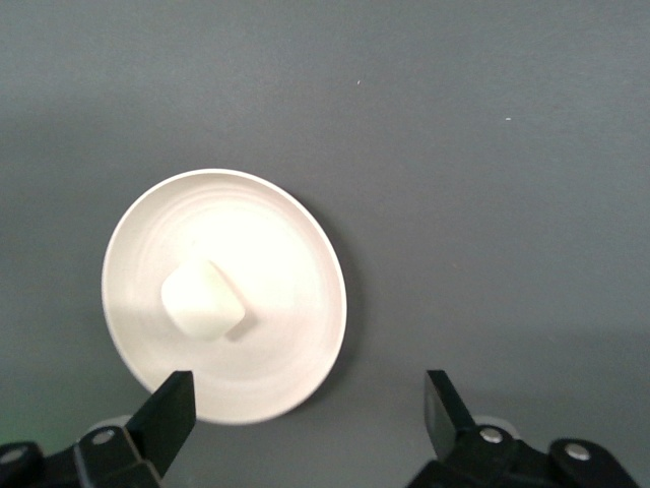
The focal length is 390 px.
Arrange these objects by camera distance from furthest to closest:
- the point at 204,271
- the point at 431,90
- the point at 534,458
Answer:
1. the point at 204,271
2. the point at 431,90
3. the point at 534,458

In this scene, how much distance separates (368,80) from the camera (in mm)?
285

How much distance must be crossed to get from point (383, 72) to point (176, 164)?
0.578ft

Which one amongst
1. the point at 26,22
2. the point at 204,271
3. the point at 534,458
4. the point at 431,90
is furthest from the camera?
the point at 26,22

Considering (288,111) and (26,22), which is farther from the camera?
(26,22)

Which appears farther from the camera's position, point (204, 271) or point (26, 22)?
point (26, 22)

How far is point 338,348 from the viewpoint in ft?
0.938

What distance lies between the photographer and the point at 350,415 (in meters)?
0.318

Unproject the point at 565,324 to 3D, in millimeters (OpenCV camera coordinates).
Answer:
(173, 58, 284)

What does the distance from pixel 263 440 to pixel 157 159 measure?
0.251m

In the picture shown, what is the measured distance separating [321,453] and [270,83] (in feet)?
0.984

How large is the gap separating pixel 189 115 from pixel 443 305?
0.246 meters

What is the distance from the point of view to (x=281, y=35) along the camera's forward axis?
0.291m

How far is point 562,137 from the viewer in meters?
0.269

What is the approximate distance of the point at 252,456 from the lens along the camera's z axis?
0.337m

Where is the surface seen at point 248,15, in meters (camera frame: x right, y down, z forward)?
(-0.060, -0.172, 0.293)

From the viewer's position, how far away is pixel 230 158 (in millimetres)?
309

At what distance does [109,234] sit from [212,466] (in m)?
0.222

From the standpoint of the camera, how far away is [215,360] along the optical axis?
32.4 cm

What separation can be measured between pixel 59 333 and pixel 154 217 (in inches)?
6.10

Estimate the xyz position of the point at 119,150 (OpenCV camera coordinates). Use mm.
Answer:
(-172, -78, 322)

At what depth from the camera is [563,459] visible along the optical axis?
0.094 metres

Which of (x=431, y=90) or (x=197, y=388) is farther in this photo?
(x=197, y=388)
